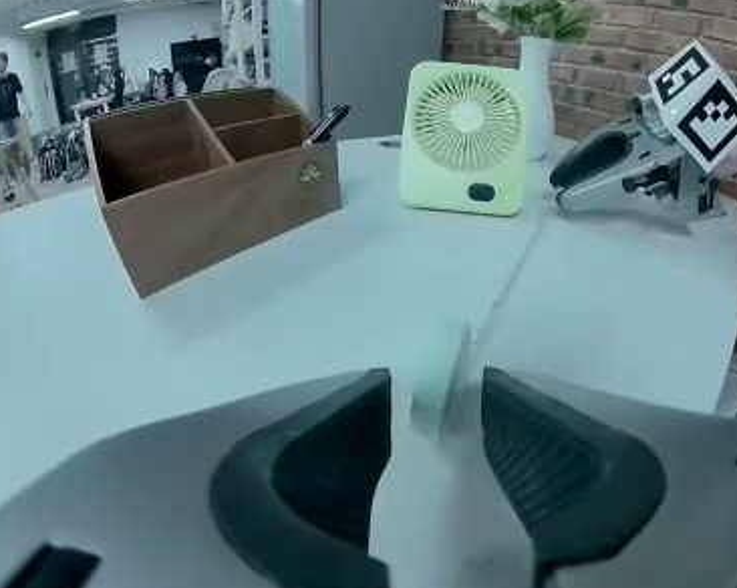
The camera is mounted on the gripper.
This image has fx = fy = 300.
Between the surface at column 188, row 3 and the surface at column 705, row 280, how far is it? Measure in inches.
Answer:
about 264.6 inches
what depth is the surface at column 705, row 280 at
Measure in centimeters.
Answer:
about 16.9 centimeters
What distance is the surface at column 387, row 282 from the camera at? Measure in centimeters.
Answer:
about 21.3 centimeters
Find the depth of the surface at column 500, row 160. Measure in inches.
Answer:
about 10.3 inches
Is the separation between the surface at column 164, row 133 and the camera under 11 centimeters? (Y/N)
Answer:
N
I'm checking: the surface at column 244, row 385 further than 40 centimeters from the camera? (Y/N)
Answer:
N
